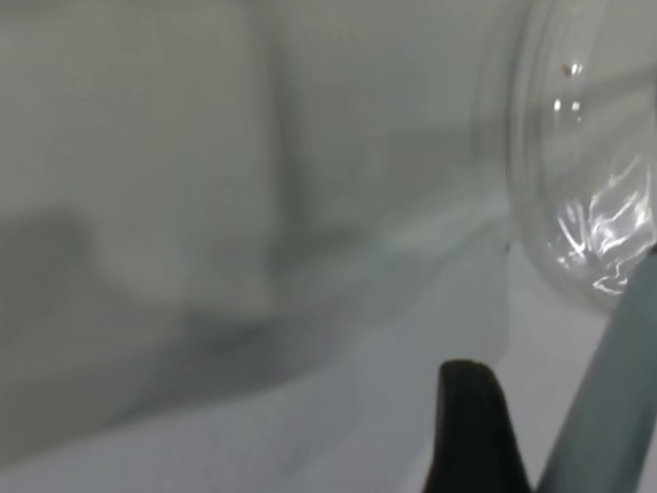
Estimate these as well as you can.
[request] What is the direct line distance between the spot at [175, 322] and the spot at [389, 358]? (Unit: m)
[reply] 0.046 m
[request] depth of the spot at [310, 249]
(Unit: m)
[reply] 0.140 m
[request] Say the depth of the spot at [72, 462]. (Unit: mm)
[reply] 122 mm
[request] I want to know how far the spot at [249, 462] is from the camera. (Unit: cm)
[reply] 14.1 cm
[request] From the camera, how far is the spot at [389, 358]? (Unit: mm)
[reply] 156 mm
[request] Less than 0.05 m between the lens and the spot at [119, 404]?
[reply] no
